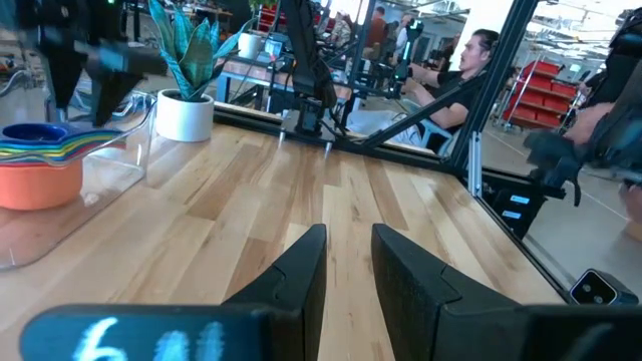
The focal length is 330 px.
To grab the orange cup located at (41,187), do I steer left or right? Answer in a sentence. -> The orange cup located at (41,187) is positioned to the gripper's left.
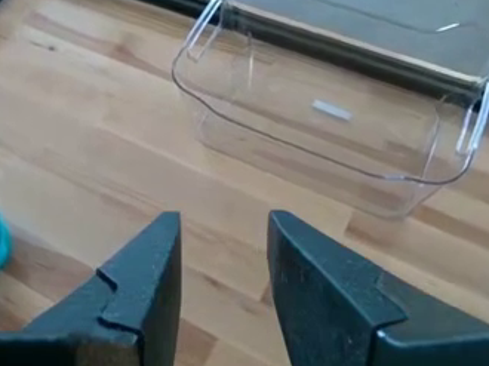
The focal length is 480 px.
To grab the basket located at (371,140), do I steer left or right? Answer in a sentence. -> The basket located at (371,140) is positioned to the gripper's right.
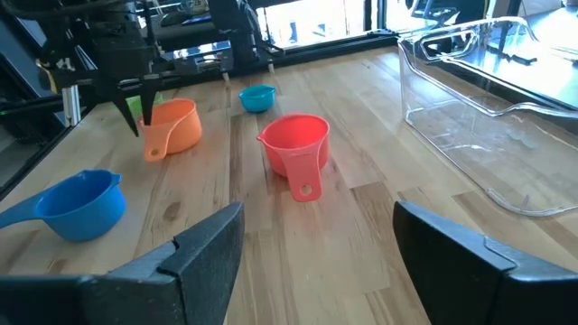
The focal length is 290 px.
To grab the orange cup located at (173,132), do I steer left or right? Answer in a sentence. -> The orange cup located at (173,132) is positioned to the gripper's left.
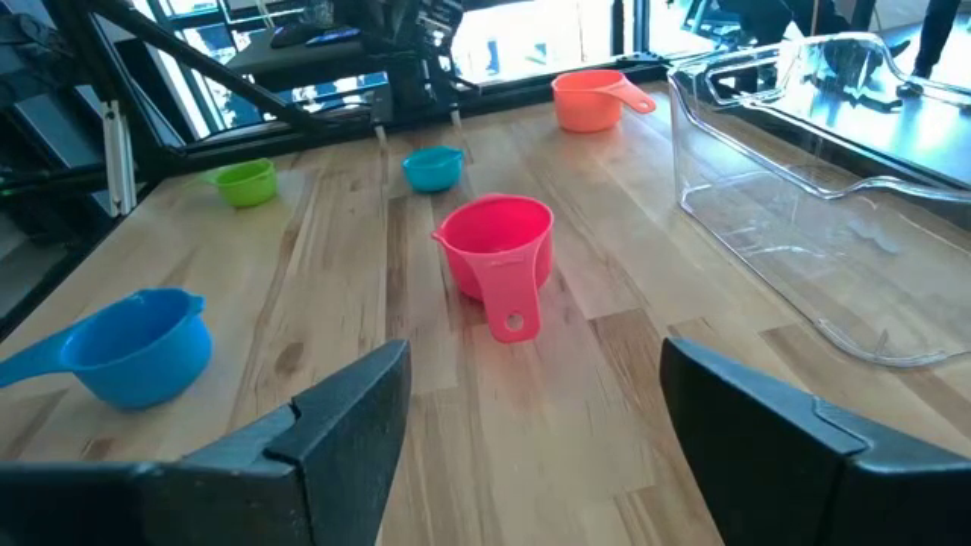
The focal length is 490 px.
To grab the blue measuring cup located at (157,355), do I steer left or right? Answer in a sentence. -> The blue measuring cup located at (157,355) is positioned to the gripper's left.
